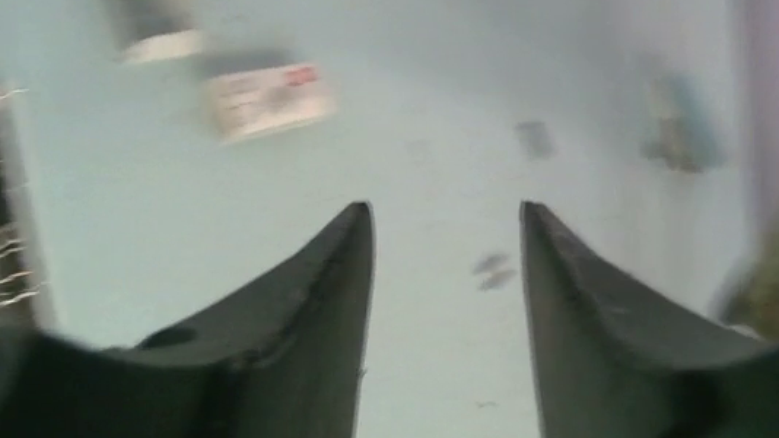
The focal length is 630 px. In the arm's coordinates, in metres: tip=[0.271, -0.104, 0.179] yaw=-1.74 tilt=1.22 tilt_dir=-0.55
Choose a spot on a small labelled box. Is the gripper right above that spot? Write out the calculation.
Small labelled box: at (270, 101)
Where the gripper would land: (159, 234)
Gap right in the image ≈ 0.040 m
Gap up in the image ≈ 0.063 m
Image right, in the arm's axes = (cos(yaw), sin(yaw)) = (cos(-1.74), sin(-1.74)) = (-0.168, -0.986)
Image up, in the arm's axes = (-sin(yaw), cos(yaw)) = (0.986, -0.168)
Move = gap right · image right + gap up · image up = 0.040 · (-0.168, -0.986) + 0.063 · (0.986, -0.168) = (0.055, -0.050) m
Target = tip + move = (0.271, -0.104) + (0.055, -0.050) = (0.326, -0.154) m
Distance to move = √(0.055² + (-0.050)²) = 0.074 m
Lined up (within 0.02 m)? 0.074 ≥ 0.02, so no
